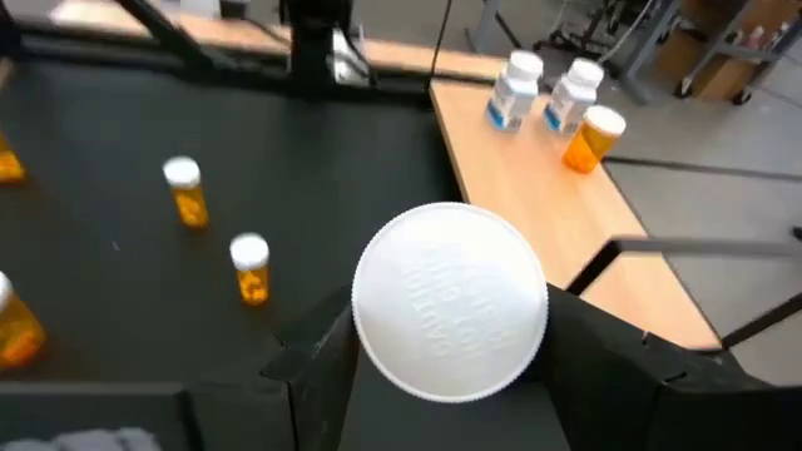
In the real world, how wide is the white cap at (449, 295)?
4.5 cm
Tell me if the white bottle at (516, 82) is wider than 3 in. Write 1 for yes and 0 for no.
0
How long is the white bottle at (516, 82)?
9.4 cm
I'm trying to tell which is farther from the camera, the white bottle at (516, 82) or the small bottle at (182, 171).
the white bottle
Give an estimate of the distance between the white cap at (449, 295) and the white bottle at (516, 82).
43.4 cm
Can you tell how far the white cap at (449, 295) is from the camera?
9.3 cm
